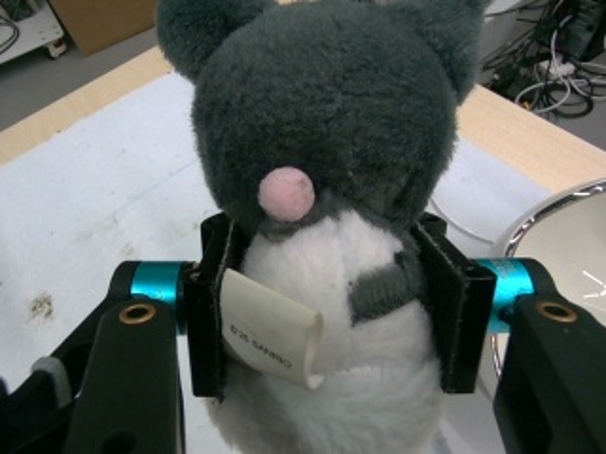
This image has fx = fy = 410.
Any idea how far the curled paper tag at (267,335) is from the shiny bowl at (605,256)?
20.8 cm
depth from camera for the spot at (413,337)
8.1 cm
Does the curled paper tag at (267,335) sit beyond the 3.5 cm mark from the camera? (Y/N)
Y
Find the distance between the spot at (88,123) and the spot at (296,243).
39.9 cm
I'd like to know which is nearer the camera: the spot at (353,261) or the shiny bowl at (605,256).
The spot at (353,261)
the spot at (169,383) vs the spot at (88,123), which is further away
The spot at (88,123)
